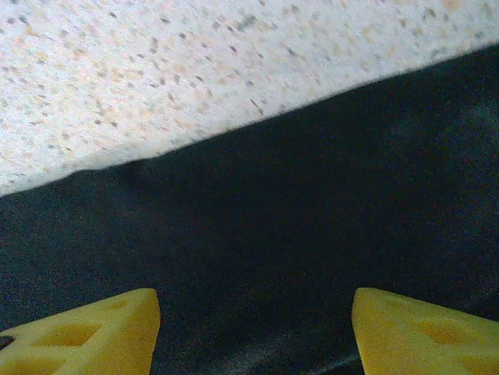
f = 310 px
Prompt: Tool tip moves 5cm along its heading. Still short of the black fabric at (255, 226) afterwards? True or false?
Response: False

